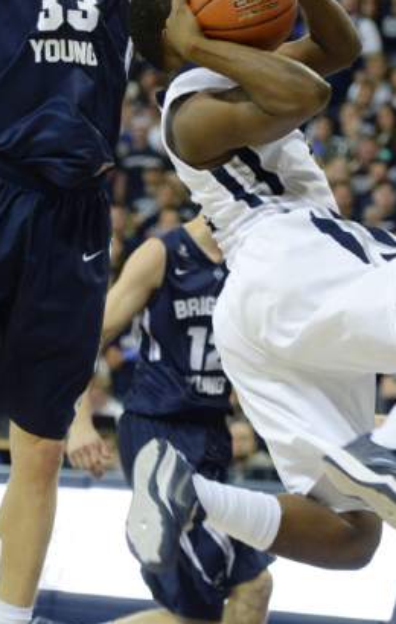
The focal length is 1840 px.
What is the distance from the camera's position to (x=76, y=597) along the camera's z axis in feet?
39.3

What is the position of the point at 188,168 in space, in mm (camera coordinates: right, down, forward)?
(-29, -417, 5354)

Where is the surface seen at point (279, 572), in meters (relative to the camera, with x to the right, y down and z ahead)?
(0.51, 1.62, 11.55)

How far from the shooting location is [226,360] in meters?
5.37

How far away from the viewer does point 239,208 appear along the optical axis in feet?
17.5

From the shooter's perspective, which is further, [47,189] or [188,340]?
[188,340]

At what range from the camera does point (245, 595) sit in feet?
21.1

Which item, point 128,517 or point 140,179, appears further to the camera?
point 140,179

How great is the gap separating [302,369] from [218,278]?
74.8 inches

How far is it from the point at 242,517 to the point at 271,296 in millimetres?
602

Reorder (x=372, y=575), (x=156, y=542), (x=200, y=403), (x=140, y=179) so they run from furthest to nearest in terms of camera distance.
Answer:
(x=140, y=179), (x=372, y=575), (x=200, y=403), (x=156, y=542)

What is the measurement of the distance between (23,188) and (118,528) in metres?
7.04

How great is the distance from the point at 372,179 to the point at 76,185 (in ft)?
32.8

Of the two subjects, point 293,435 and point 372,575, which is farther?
point 372,575

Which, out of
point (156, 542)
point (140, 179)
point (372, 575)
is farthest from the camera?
point (140, 179)

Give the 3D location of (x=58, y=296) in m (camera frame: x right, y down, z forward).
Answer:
(-0.39, -0.04, 5.15)

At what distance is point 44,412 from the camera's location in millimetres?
5216

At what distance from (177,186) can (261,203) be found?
10.6m

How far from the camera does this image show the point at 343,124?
16.1m

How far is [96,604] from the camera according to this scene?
11.9 meters

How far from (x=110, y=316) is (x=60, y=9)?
205 cm

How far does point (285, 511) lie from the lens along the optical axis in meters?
5.14

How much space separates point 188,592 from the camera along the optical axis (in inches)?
267
